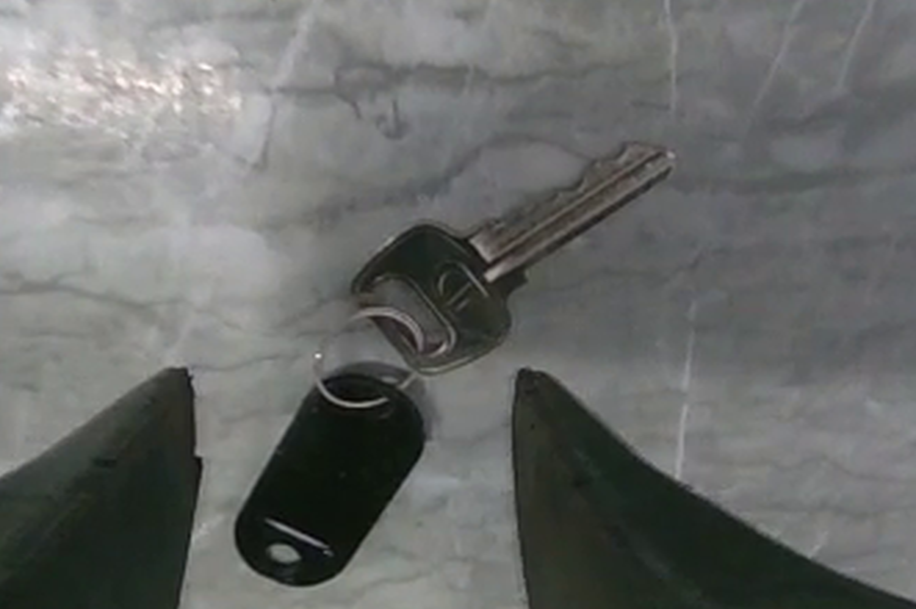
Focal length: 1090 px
To shift the view from the metal key at (513, 242) toward the black tag at (339, 469), should the camera pan right or left? Format: JSON
Answer:
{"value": "left"}
Suppose someone mistakenly exchanged the positions of the black tag at (339, 469) and the metal key at (513, 242). Would the black tag at (339, 469) end up on the right or left of the metal key at (513, 242) from this camera's view? Format: JSON
Answer:
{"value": "right"}
Would the metal key at (513, 242) have a smaller row number than the black tag at (339, 469) in an image array where row 0 is the top? Format: JSON
Answer:
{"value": "yes"}
